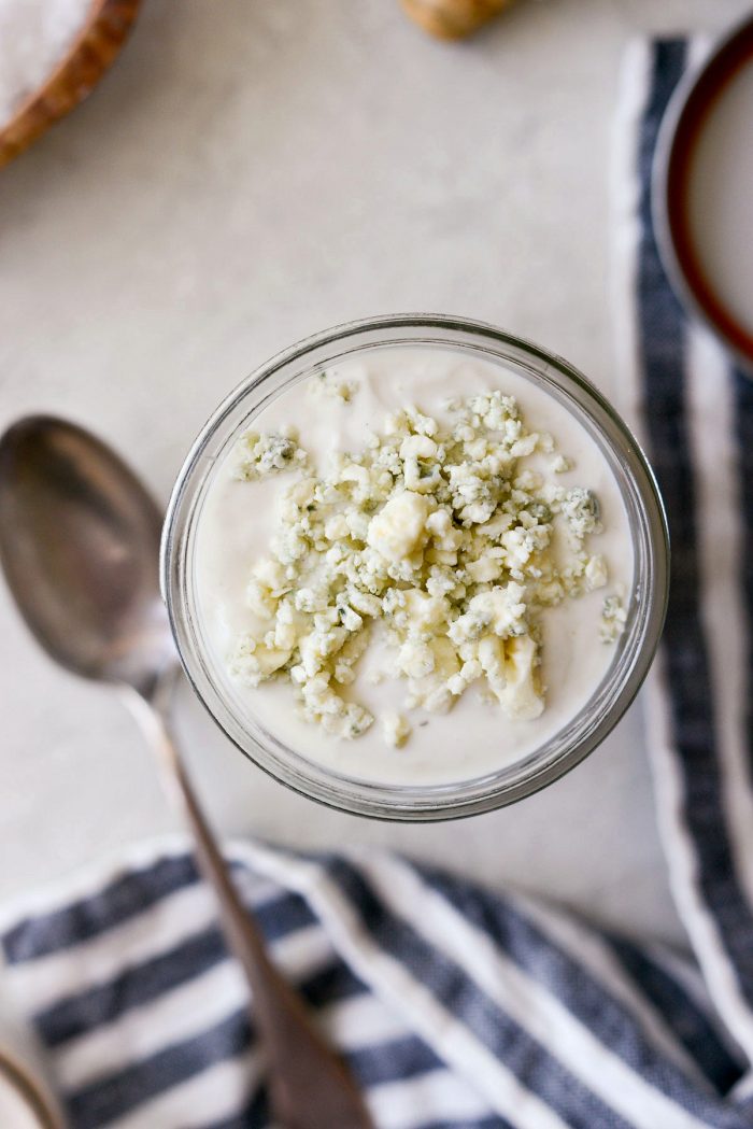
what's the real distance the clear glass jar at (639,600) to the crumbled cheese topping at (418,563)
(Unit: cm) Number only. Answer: 4.6
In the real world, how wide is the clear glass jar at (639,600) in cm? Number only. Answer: 9.0
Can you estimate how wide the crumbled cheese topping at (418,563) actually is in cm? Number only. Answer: 6.5
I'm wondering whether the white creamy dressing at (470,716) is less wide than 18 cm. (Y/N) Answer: Y
